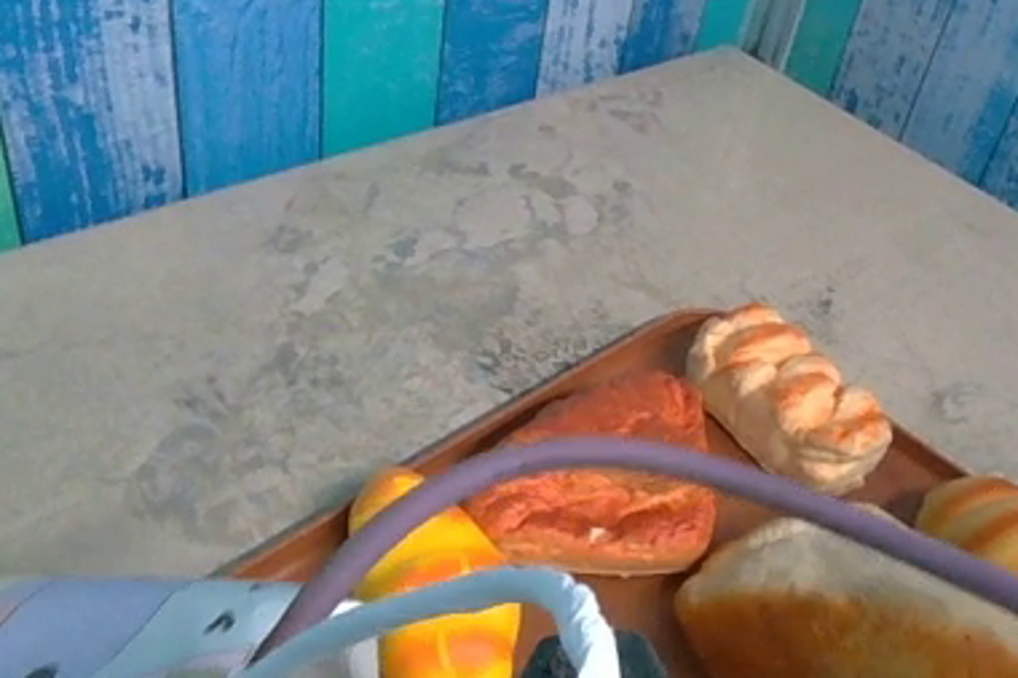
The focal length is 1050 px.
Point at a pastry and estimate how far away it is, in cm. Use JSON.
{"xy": [813, 430], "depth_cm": 49.6}
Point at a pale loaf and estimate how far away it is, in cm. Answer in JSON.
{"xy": [837, 644], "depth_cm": 38.8}
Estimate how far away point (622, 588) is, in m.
0.446
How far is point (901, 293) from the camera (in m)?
0.673
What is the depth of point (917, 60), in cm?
87.5
